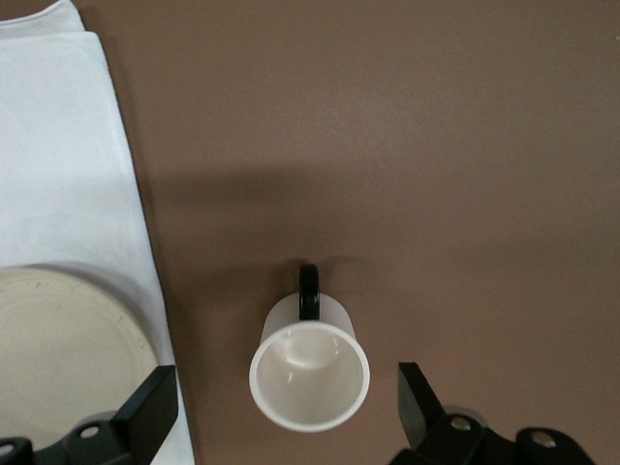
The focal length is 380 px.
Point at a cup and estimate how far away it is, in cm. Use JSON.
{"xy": [308, 368], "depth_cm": 37.5}
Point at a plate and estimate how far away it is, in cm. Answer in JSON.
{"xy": [76, 354], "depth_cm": 36.2}
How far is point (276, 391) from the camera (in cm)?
33.1
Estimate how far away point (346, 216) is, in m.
0.354
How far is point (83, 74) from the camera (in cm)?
31.7
